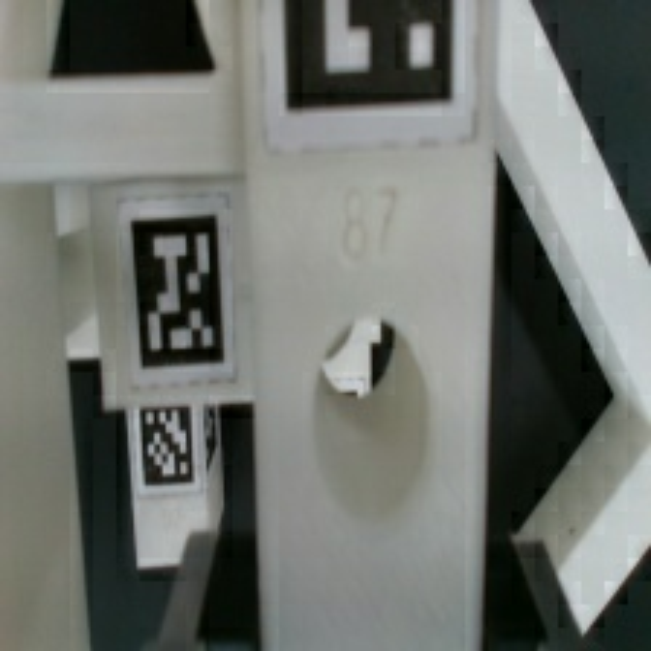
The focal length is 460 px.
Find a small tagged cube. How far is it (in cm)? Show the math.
Position in the image: (178, 280)
Endpoints: (128, 294), (230, 287)
Span in the image = √((230 - 128)² + (294 - 287)²) = 102 px
Real span ≈ 2.7 cm
Depth = focal length · real span / span in the image = 460 · 2.7 / 102 = 12.2 cm
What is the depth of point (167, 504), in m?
0.21
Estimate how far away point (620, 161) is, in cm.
20.0
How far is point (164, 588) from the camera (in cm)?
22.7
